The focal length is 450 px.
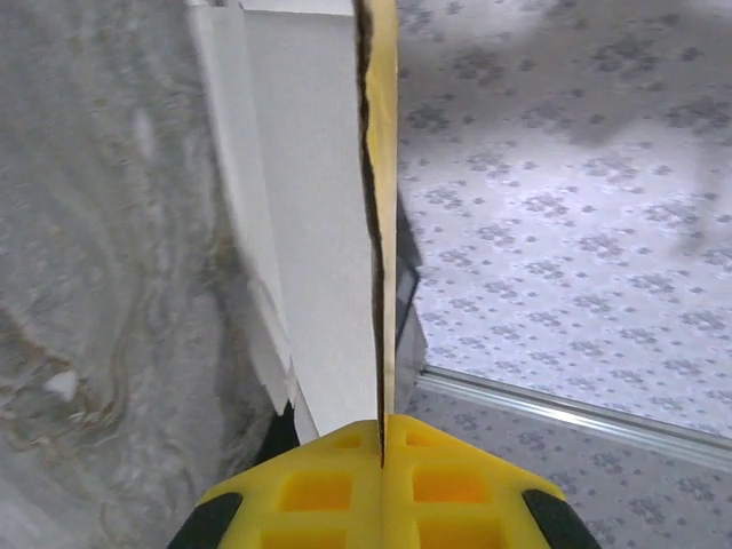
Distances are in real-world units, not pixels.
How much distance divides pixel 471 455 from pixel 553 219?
53.1cm

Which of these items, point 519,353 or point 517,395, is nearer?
point 519,353

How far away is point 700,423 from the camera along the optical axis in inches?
29.20

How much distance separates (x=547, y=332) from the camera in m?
0.726

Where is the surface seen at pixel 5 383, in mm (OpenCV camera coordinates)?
(-219, 65, 265)

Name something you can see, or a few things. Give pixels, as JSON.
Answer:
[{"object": "sheet", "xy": [316, 217]}]

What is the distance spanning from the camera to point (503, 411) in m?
0.906

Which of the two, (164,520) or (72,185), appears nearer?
(72,185)

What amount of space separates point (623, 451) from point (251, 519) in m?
0.917

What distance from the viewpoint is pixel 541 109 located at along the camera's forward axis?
45.3cm

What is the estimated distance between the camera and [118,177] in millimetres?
308

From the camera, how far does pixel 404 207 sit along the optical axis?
642 mm

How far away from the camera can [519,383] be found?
88.9 cm

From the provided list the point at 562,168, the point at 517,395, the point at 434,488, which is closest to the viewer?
the point at 434,488

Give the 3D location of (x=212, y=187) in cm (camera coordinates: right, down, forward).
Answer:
(-13.5, -7.5, 38.0)

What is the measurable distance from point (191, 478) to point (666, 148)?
0.547 meters

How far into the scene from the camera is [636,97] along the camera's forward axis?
16.07 inches

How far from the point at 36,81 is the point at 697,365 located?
80.5 cm
